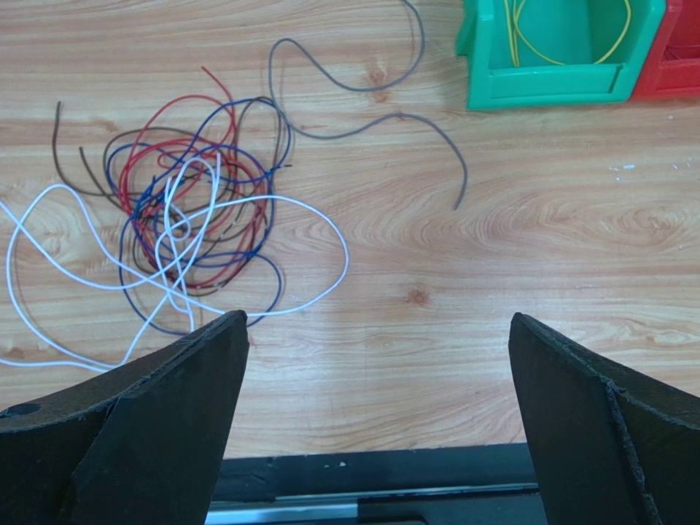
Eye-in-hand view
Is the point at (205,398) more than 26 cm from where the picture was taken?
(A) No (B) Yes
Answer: (A) No
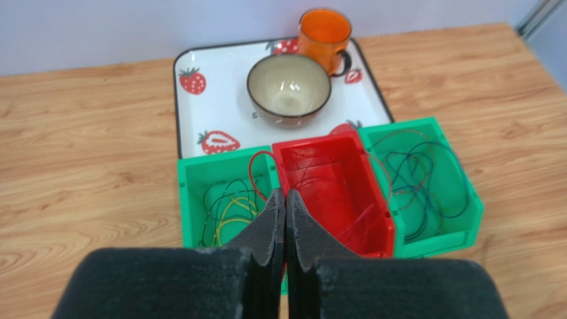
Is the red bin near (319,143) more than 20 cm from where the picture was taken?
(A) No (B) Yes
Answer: (B) Yes
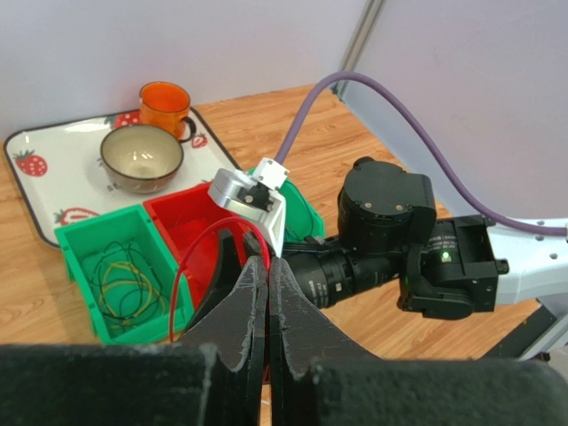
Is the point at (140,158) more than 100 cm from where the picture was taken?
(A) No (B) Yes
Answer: (A) No
